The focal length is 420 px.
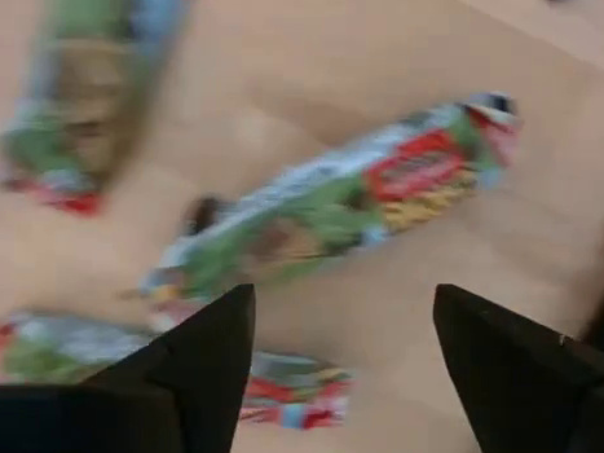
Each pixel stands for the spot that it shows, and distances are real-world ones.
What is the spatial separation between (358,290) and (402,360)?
0.035m

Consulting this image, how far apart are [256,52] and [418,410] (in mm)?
153

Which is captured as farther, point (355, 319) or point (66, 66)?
point (355, 319)

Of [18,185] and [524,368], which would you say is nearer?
[524,368]

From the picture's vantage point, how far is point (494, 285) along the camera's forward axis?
6.24 inches

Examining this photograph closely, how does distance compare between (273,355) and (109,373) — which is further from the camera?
(273,355)

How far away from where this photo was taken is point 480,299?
3.78 inches

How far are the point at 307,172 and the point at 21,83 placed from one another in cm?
10.8

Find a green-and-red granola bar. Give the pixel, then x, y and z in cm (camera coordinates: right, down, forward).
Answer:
(335,199), at (1.1, -0.9, 13.9)

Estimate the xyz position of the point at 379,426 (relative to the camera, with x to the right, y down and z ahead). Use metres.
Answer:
(0.033, 0.084, 0.173)

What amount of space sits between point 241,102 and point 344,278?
75 mm

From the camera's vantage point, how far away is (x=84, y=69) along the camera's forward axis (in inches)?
5.46

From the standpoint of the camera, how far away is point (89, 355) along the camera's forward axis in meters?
0.168

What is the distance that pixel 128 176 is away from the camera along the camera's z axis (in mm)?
155

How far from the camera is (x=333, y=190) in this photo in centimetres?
13.9

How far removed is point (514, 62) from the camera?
141 mm

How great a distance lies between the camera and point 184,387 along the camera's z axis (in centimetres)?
6.0

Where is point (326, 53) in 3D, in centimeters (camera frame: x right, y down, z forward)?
(0.9, -5.9, 14.4)
